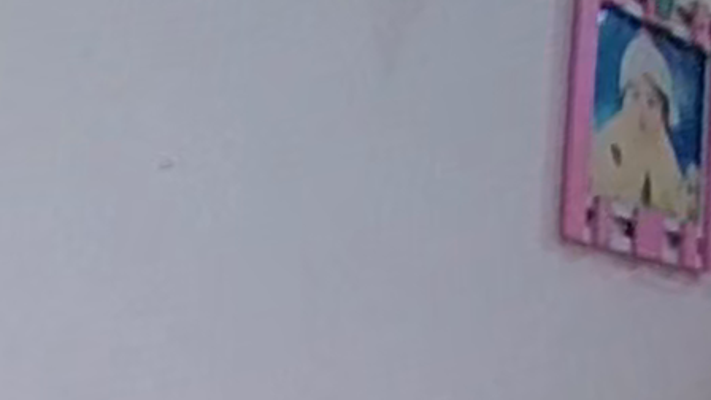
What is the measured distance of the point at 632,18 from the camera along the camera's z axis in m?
1.54

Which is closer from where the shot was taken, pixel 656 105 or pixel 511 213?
pixel 511 213

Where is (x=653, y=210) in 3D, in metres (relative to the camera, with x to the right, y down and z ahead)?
(0.366, 0.013, 1.546)

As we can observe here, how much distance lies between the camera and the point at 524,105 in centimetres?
138.5

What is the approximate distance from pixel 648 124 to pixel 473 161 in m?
0.31

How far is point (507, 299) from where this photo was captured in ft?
4.73

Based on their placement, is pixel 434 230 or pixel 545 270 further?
pixel 545 270

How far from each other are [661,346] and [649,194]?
0.870ft

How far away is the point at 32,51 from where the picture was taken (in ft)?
3.31

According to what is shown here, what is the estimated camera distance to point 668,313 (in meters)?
1.67

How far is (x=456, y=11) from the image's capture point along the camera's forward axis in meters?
1.32

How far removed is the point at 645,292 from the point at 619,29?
340 millimetres

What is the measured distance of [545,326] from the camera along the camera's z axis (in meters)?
1.53

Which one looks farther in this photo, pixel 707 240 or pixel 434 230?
pixel 707 240

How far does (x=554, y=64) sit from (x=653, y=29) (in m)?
0.24

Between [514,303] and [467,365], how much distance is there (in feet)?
0.32

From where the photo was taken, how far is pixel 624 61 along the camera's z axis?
155.7 centimetres

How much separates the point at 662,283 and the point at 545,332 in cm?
18.5

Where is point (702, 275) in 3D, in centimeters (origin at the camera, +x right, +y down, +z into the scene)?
(44.5, 9.7, 161.3)

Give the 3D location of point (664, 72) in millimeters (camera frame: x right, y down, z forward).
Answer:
(389, -161, 1588)

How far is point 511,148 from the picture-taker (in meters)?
1.38
